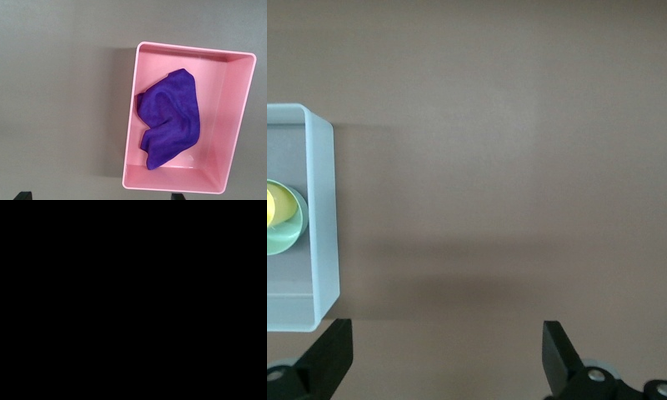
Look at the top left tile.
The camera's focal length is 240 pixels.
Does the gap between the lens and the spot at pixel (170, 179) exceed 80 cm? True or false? false
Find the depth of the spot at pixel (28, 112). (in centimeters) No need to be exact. 56 cm
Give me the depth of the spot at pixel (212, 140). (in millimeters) 616 mm
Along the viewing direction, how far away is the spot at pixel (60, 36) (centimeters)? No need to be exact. 53 cm
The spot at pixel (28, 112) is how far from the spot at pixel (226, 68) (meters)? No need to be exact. 0.49 m
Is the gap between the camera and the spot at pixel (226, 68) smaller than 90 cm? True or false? true
